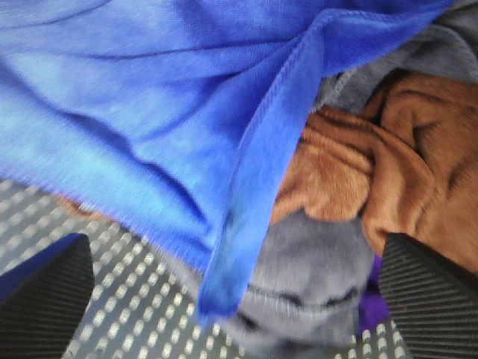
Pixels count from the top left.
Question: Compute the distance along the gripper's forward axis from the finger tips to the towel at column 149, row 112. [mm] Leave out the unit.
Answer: 77

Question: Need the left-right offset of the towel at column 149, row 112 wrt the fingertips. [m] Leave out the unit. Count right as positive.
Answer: -0.042

